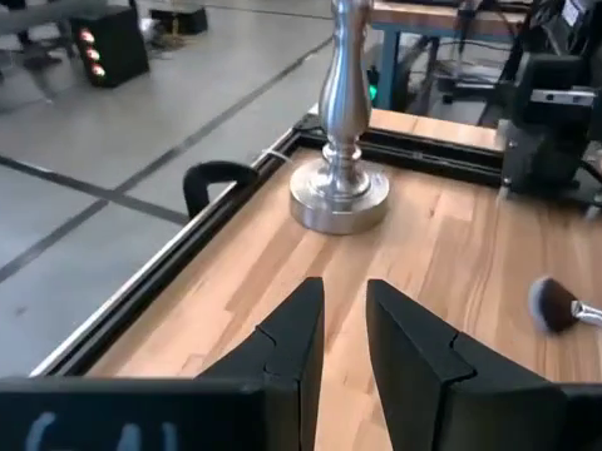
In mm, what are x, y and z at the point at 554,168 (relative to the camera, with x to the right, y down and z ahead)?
(320, -72, 498)

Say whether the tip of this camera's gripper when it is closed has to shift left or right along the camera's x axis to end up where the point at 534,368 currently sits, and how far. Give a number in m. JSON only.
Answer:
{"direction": "right", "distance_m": 0.189}

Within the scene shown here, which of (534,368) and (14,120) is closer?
(534,368)

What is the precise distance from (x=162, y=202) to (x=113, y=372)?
1747mm

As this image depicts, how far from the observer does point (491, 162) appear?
57.9cm

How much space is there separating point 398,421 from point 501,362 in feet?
0.088

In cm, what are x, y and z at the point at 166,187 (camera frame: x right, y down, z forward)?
(-69.0, -19.5, 211.0)

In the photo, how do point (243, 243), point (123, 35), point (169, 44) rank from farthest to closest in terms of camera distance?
1. point (169, 44)
2. point (123, 35)
3. point (243, 243)

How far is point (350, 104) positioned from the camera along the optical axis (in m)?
0.429

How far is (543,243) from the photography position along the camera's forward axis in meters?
0.463

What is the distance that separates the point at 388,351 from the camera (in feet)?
0.277

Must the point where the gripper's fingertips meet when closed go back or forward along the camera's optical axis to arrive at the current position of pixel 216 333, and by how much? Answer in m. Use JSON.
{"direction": "forward", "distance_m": 0.275}

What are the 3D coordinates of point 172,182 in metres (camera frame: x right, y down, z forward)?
(-0.667, -0.224, 2.141)

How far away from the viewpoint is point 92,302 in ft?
4.958

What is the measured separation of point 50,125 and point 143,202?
48.83 inches

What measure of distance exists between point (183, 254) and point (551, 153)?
0.458 metres

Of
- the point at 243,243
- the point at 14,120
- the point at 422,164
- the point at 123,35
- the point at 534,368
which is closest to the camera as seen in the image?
the point at 534,368

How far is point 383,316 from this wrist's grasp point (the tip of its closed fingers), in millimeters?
22

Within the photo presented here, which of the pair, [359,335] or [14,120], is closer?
[359,335]

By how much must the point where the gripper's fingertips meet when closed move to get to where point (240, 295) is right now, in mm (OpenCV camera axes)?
(-76, 52, 312)

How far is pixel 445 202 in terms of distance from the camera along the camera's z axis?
0.532 meters

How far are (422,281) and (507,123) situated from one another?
1.312 ft

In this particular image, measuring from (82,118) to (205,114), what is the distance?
2.719ft

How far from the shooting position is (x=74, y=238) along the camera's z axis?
5.948ft

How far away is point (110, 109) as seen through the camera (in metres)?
2.896

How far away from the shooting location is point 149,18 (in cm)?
406.6

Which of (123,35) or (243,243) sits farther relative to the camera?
(123,35)
